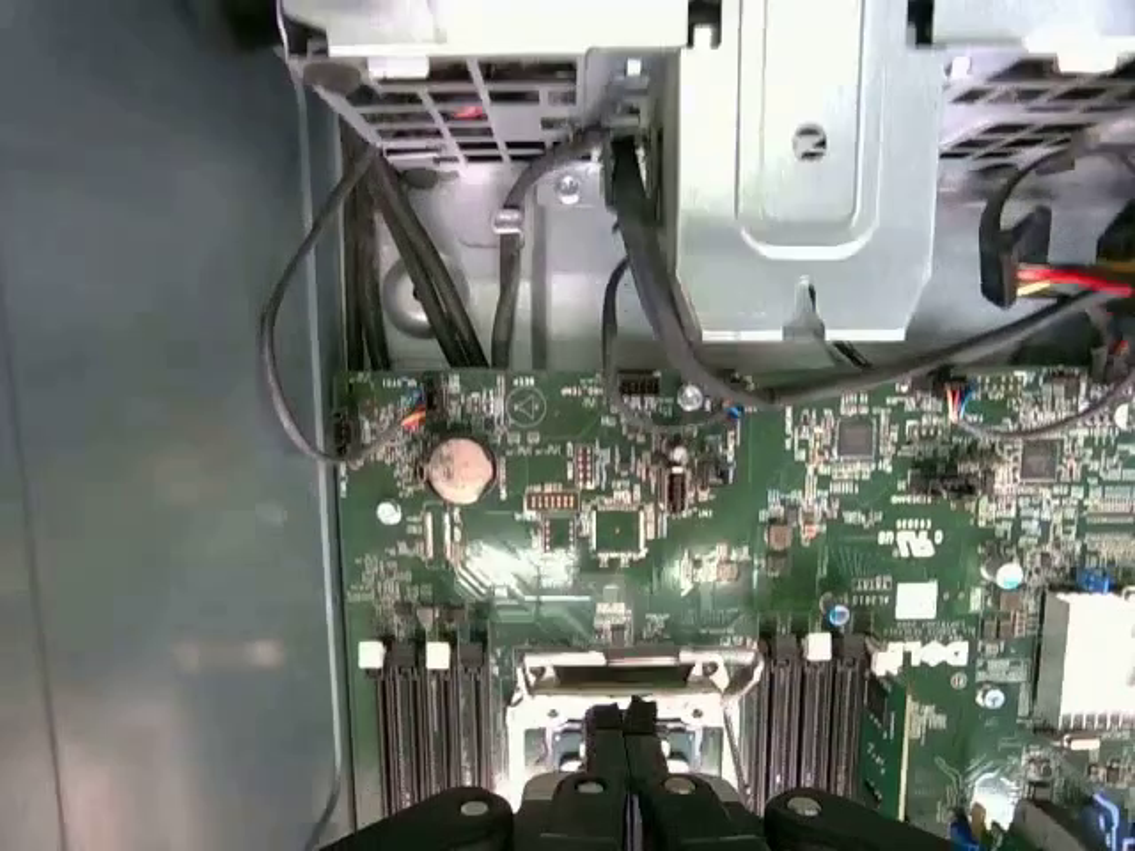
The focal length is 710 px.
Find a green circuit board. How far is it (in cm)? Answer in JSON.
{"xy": [857, 504], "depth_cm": 21.9}
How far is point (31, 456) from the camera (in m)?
0.10
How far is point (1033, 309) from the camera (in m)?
0.22
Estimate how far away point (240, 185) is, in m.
0.17
